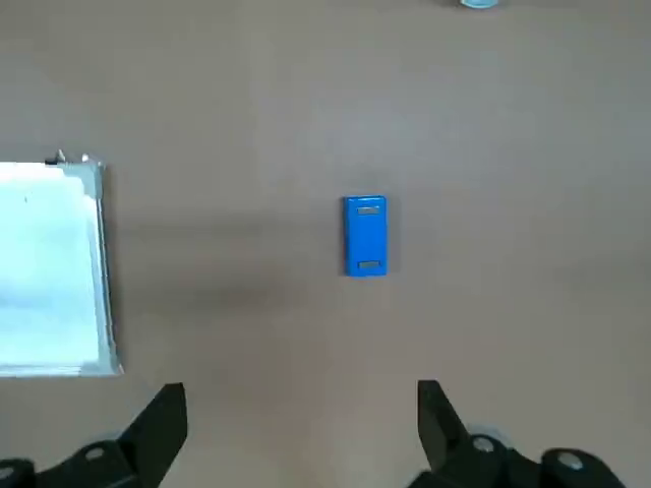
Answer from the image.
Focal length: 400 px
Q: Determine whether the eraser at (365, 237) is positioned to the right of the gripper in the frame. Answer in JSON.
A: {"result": true}
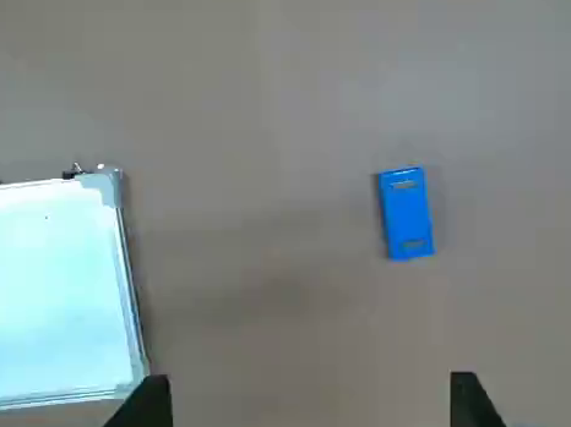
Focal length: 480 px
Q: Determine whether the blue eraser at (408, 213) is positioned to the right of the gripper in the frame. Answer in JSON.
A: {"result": true}
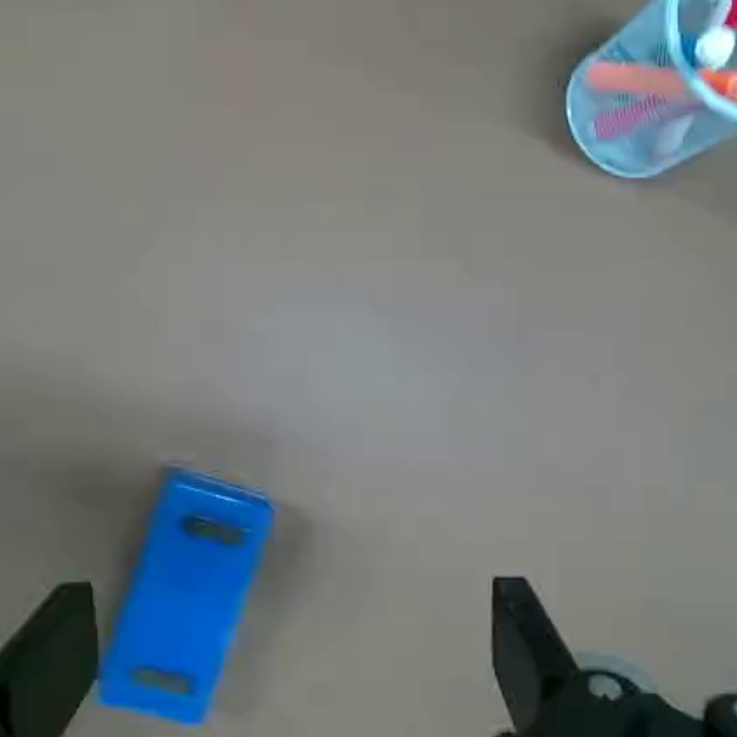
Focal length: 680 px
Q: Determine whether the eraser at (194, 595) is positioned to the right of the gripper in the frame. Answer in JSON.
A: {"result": false}
